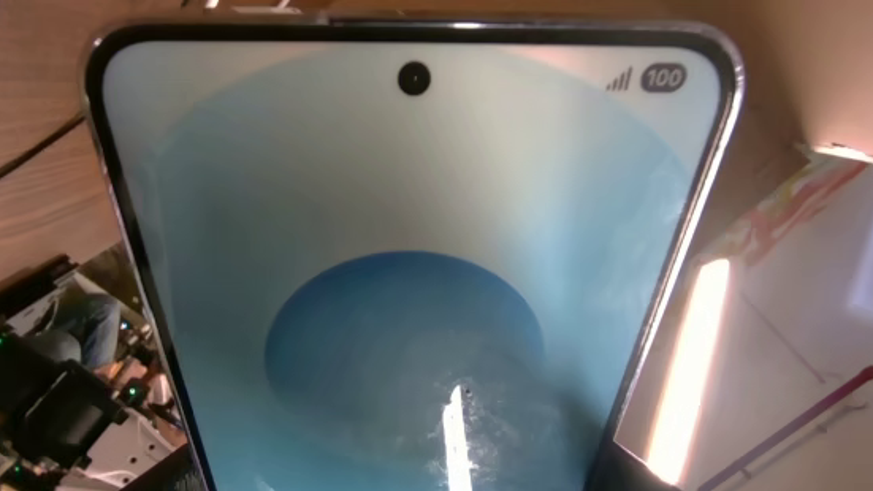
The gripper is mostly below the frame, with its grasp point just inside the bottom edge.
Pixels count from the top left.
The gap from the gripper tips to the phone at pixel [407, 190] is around 0.057 meters.
